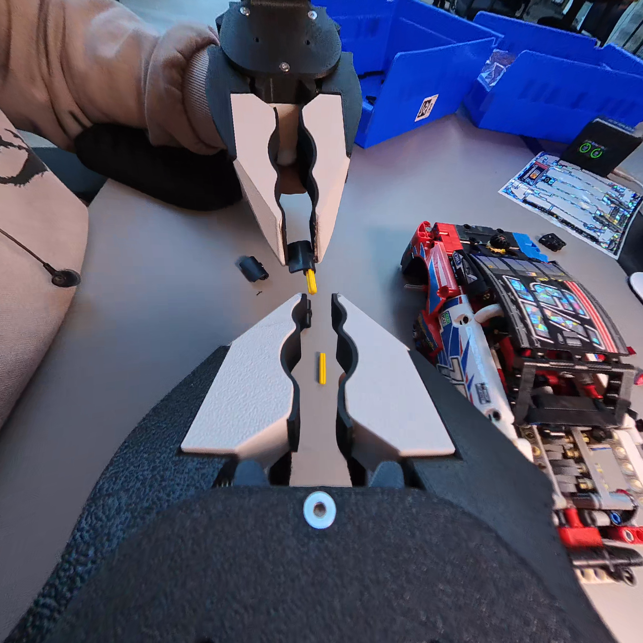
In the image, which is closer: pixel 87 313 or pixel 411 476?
pixel 411 476

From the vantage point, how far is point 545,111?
17.48 inches

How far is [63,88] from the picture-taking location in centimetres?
23.7

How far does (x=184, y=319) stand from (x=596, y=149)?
24.96 inches

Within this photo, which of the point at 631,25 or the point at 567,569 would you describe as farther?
the point at 631,25

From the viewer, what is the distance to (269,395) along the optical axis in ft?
0.253

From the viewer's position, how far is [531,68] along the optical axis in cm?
39.4

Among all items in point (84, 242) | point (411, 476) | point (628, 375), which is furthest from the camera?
point (84, 242)

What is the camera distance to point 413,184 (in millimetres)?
350

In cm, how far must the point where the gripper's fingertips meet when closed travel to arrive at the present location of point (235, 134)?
10.5

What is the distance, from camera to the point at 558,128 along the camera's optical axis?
0.470 metres

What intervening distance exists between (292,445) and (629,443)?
200mm

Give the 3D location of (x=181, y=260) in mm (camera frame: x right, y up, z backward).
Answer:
(-121, 53, -234)

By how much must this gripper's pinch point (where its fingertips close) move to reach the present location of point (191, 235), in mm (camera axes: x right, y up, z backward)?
(-120, 65, -97)

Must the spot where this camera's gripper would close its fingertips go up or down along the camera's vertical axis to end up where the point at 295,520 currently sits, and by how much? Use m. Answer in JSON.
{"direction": "down", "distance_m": 0.050}

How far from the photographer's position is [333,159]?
0.523 ft

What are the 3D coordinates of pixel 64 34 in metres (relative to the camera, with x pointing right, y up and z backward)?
(-0.207, 0.231, -0.217)

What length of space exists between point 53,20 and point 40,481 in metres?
0.336

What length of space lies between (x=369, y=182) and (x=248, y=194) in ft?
0.758

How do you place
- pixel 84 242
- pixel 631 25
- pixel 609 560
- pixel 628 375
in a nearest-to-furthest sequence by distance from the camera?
1. pixel 609 560
2. pixel 628 375
3. pixel 84 242
4. pixel 631 25

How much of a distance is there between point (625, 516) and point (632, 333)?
203mm

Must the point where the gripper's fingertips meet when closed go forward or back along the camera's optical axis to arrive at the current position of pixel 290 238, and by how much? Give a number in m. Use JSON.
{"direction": "forward", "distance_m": 0.113}

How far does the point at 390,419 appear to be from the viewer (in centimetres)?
7.1

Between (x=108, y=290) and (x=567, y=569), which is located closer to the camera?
(x=567, y=569)

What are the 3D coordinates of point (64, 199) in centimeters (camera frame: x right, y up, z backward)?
(-20.6, 9.8, -21.7)

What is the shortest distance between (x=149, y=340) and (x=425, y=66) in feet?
1.418

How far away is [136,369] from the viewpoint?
181 millimetres
